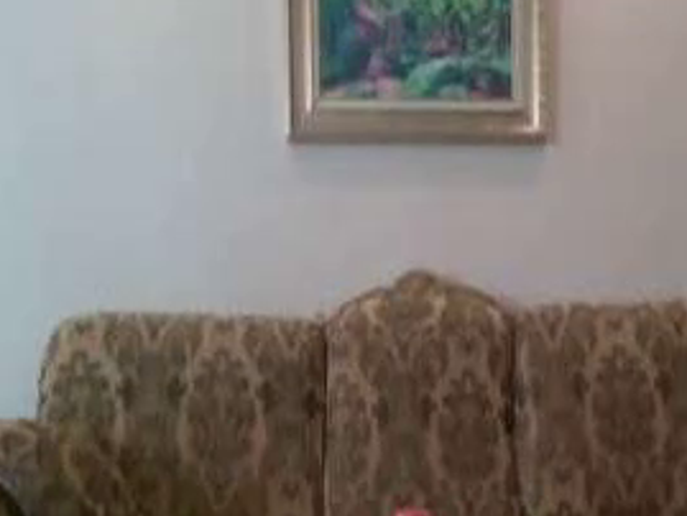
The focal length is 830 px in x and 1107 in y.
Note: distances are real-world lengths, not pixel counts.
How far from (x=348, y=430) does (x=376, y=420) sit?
7.9cm

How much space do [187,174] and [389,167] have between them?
60.6 centimetres

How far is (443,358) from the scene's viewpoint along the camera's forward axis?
7.617 feet

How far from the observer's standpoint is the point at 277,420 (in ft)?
7.600

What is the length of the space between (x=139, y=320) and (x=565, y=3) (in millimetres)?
1477

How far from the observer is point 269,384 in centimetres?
234.3

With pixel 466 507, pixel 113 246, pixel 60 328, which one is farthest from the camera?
pixel 113 246

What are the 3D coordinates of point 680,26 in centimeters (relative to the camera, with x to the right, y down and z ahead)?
(109.2, -57.5, 262.4)

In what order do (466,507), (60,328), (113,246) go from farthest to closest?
(113,246)
(60,328)
(466,507)

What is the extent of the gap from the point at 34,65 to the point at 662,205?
6.373 ft

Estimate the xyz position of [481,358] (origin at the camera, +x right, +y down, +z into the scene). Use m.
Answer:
(0.387, 0.211, 2.315)

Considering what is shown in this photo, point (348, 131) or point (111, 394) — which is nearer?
point (111, 394)

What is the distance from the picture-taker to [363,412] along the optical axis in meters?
2.304

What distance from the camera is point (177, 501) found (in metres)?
2.268

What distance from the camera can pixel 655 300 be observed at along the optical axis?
255.1 centimetres

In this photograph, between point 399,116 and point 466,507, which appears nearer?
point 466,507

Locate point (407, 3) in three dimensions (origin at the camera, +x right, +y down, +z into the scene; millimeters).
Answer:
(212, -590, 2702)

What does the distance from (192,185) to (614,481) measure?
1.436 m

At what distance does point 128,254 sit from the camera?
8.916 feet

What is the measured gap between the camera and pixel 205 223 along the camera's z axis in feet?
8.881

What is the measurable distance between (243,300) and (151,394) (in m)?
0.420

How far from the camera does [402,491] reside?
7.252 feet

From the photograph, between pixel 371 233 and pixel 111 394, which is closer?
pixel 111 394
